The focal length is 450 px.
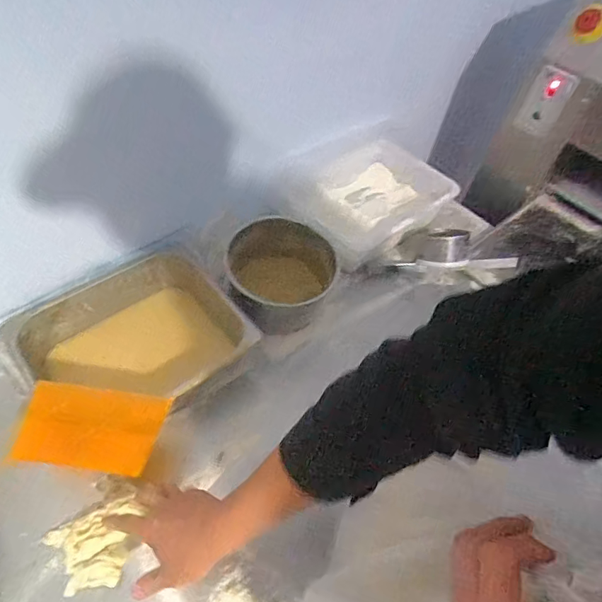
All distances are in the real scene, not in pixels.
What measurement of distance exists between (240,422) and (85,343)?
30.2 cm

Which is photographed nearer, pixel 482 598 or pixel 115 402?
pixel 482 598

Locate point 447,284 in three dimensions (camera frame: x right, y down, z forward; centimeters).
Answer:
(28.9, -3.3, 92.9)

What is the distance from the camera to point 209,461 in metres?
0.675

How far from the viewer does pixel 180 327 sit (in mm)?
801

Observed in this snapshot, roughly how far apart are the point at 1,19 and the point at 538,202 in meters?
1.066

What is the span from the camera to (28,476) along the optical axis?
626 mm

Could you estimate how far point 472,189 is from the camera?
1162mm

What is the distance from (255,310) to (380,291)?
0.260m

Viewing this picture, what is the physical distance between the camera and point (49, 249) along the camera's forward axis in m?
0.697

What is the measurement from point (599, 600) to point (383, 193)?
923 mm

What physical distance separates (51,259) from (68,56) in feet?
1.017

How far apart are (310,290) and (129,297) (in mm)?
340

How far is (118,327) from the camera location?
774 millimetres

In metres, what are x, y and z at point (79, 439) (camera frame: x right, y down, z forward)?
(-0.289, 0.181, 0.558)

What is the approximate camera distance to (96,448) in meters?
0.559

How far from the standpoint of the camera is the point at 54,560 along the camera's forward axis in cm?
56.2

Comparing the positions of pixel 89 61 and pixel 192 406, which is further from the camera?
pixel 192 406

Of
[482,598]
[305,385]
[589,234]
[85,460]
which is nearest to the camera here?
[482,598]

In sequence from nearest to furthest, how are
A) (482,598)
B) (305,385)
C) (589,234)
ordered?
1. (482,598)
2. (305,385)
3. (589,234)

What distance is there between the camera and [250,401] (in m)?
0.743

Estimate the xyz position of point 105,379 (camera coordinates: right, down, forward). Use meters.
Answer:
(-0.336, 0.135, 0.737)

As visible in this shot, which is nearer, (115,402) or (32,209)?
(115,402)
